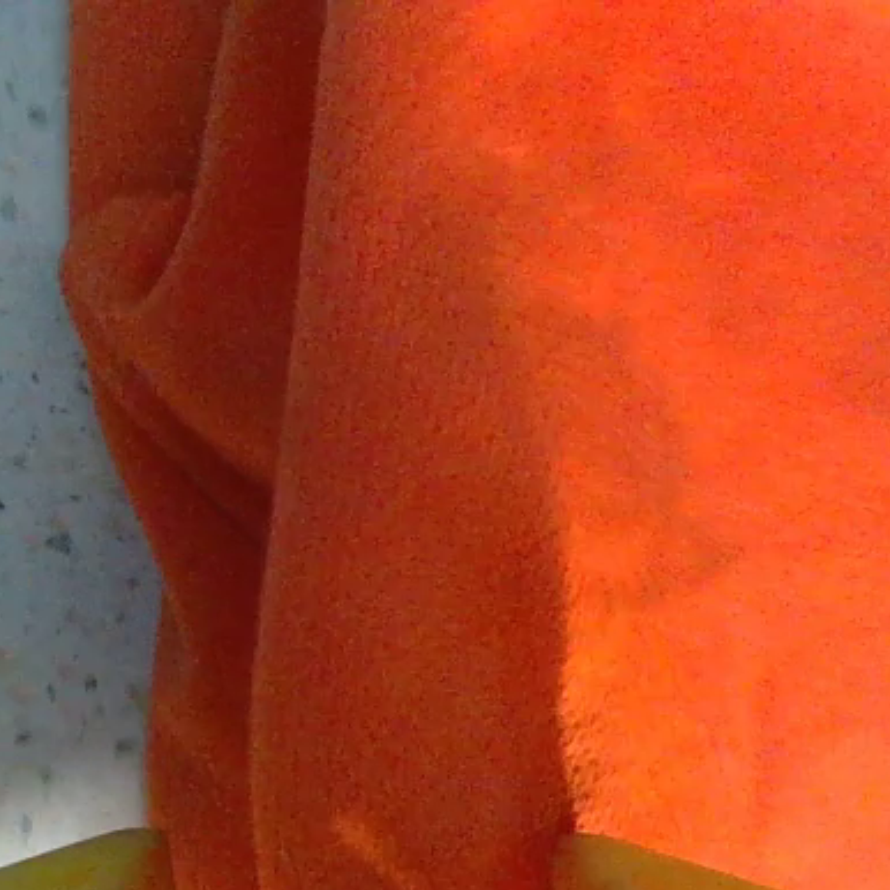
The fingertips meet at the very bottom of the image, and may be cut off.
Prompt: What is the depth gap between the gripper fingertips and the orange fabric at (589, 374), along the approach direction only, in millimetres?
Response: 37 mm ahead.

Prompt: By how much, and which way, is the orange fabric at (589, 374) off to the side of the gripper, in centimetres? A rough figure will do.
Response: My estimate is 3 cm right.

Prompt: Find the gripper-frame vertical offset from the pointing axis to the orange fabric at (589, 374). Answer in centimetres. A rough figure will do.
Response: Move the gripper 4 cm up.

